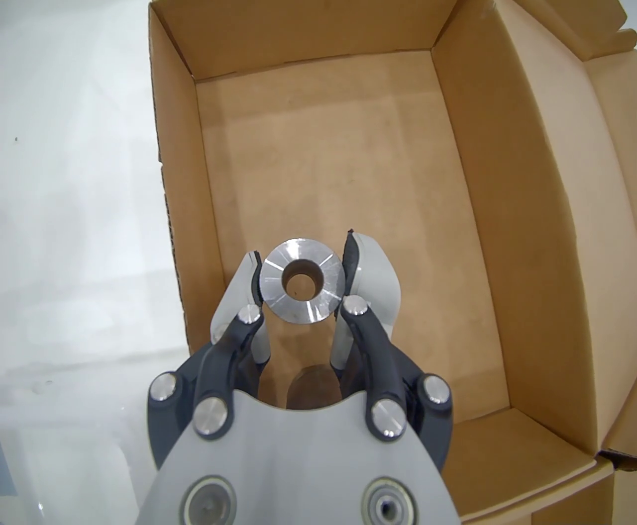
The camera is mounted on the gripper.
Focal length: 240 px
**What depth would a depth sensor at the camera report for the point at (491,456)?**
I'd say 5.5 inches.

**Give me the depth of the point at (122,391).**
About 6.8 inches from the camera.

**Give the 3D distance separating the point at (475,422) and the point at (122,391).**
I get 10.6 inches.

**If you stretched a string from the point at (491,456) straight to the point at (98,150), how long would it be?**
About 14.3 inches.

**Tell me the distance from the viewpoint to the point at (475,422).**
Roughly 6.7 inches from the viewpoint.

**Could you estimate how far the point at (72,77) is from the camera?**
About 7.4 inches.

